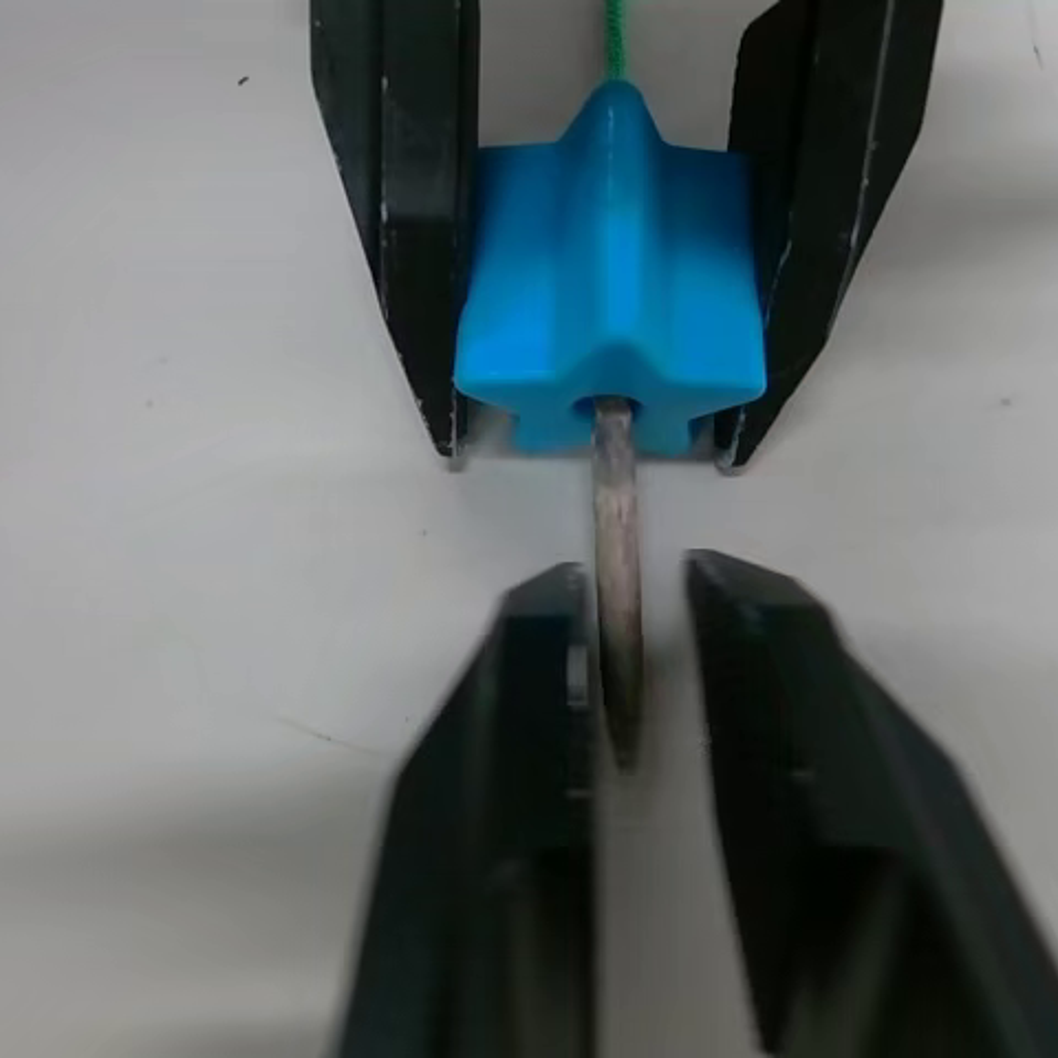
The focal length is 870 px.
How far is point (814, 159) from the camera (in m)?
0.084
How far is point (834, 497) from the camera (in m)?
0.103
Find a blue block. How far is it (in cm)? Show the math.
Position in the image: (611, 287)
Edges: (609, 393), (619, 83)
Size in the image = sqrt((619 - 609)**2 + (393 - 83)**2) = 310 px
True size ~ 3.2 cm
Depth = focal length * true size / size in the image = 870 * 3.2 / 310 = 9.0 cm
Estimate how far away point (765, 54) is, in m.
0.095
